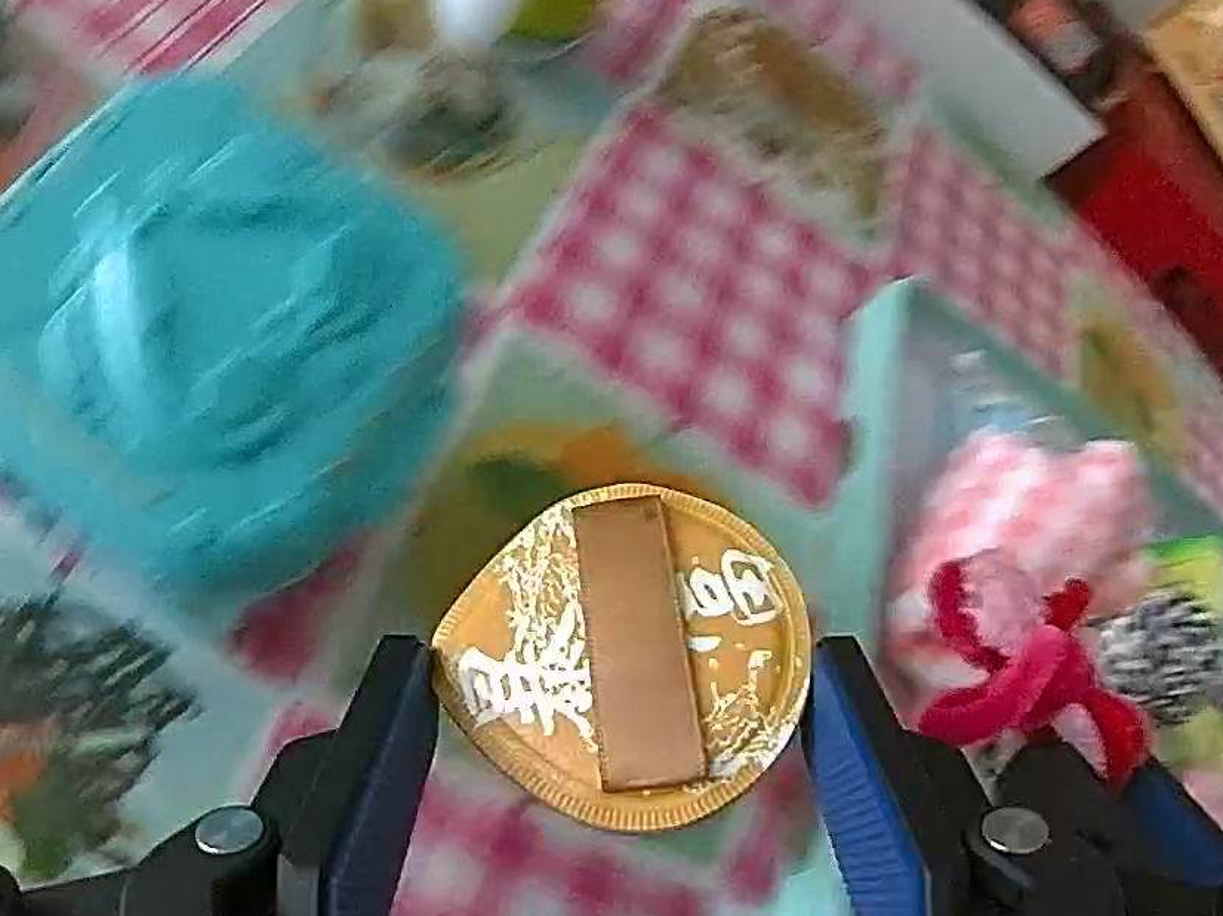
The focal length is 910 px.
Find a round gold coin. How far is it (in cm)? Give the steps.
Location: (511, 648)
Opposite edges: (517, 782), (756, 529)
Size in the image = sqrt((756 - 517)**2 + (782 - 529)**2) = 348 px
Actual size ~ 4.8 cm
Distance from the camera = focal length * actual size / size in the image = 910 * 4.8 / 348 = 12.6 cm
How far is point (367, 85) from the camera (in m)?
0.270
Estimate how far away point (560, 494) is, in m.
0.244
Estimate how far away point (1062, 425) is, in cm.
35.2
